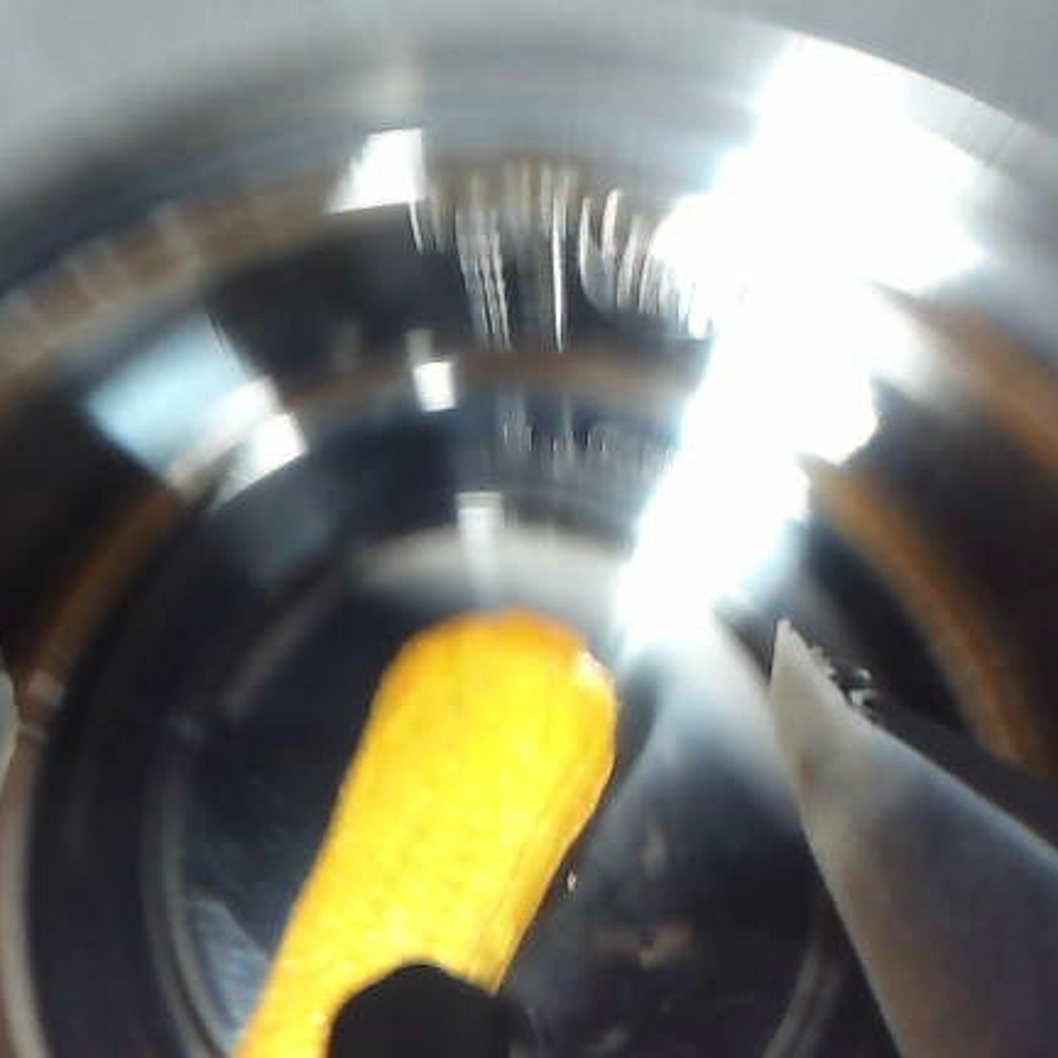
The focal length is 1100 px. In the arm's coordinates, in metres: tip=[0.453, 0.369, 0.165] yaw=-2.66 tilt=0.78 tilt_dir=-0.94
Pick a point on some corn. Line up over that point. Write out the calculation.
Corn: pixel (476, 775)
Spot straight below the gripper: (441, 742)
Offset right in the picture ≈ 0.005 m
Offset up in the picture ≈ -0.005 m
Picture right, in the arm's axes = (cos(yaw), sin(yaw)) = (cos(-2.66), sin(-2.66)) = (-0.886, -0.463)
Picture up, in the arm's axes = (-sin(yaw), cos(yaw)) = (0.463, -0.886)
Move = offset right × picture right + offset up × picture up = 0.005 × (-0.886, -0.463) + (-0.005) × (0.463, -0.886) = (-0.007, 0.002) m
New position = tip + move = (0.453, 0.369) + (-0.007, 0.002) = (0.446, 0.371) m
Length of the move = √((-0.007)² + 0.002²) = 0.007 m
Lined up before moving (within 0.02 m)? 0.007 < 0.02, so yes
